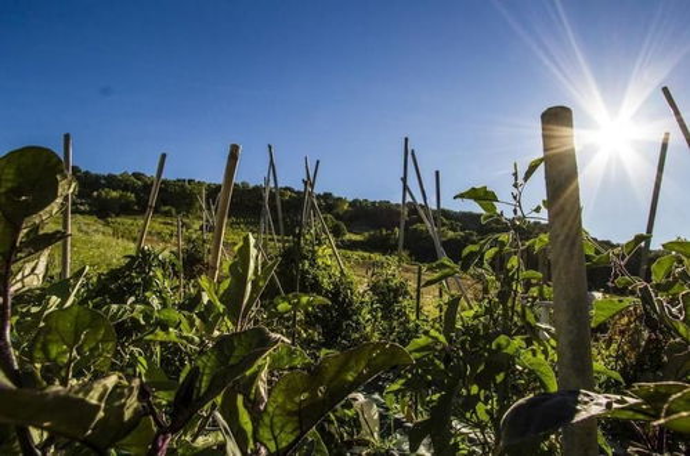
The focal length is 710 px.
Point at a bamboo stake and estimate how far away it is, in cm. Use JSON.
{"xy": [653, 205], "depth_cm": 404.1}
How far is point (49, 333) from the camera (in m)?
1.38
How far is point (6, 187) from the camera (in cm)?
134.7
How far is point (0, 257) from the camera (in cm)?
135.9
